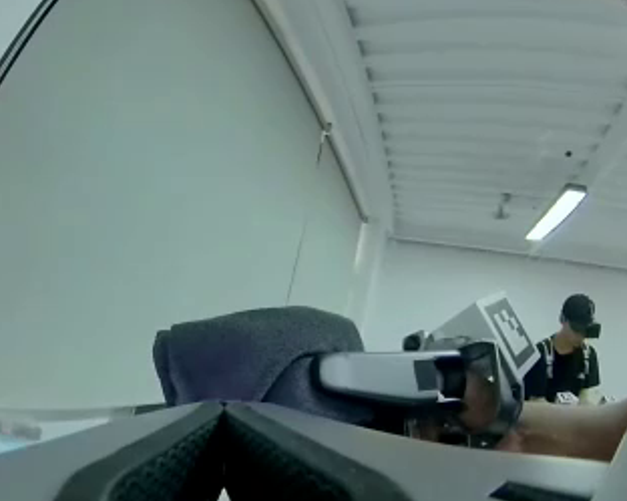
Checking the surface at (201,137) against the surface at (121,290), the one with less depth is the surface at (121,290).
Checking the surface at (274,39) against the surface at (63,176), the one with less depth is the surface at (63,176).
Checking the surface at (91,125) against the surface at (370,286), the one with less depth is the surface at (91,125).
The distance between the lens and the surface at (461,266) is 4185 millimeters.
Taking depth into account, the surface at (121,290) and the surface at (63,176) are 375 millimeters apart.
